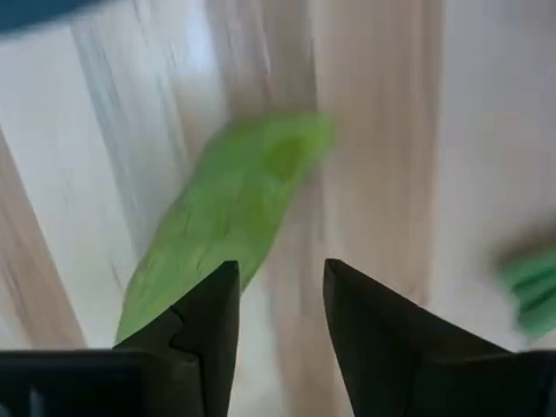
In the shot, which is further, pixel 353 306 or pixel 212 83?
pixel 212 83

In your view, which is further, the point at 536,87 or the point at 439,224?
the point at 439,224

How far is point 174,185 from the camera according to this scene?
0.157 metres

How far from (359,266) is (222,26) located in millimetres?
113

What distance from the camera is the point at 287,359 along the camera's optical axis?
19.4 cm

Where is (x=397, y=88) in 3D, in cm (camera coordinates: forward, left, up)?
(14.0, -4.3, 4.3)

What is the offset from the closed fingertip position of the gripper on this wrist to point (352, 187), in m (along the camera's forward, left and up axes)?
(0.046, -0.029, 0.029)

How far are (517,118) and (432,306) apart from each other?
0.284ft

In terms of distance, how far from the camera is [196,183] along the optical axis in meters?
0.153

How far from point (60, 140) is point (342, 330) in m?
0.135

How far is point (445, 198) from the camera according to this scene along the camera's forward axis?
157mm

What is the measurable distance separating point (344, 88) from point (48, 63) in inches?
4.50

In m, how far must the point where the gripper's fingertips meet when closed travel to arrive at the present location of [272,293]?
0.071

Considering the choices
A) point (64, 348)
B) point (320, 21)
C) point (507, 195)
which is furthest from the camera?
point (64, 348)

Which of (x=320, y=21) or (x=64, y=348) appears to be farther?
(x=64, y=348)

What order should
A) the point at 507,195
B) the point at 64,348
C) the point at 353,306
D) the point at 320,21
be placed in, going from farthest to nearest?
the point at 64,348, the point at 507,195, the point at 320,21, the point at 353,306

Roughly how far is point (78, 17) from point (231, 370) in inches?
5.22

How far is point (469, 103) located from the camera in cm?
14.2

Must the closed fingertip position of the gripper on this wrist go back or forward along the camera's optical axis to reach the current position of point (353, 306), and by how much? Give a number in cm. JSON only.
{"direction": "back", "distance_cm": 2.7}

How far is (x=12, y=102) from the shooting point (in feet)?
0.474

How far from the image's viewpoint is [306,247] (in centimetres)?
16.7

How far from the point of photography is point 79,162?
15.4 cm

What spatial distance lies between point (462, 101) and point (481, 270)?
7.4 cm

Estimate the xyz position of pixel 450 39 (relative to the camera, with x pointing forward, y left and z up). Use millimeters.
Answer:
(134, -58, 58)

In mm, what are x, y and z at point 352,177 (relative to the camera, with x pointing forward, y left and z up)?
(154, -29, 12)

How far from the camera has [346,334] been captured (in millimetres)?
88

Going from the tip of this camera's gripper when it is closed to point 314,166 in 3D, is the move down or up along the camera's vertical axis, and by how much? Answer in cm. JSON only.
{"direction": "up", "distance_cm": 3.7}
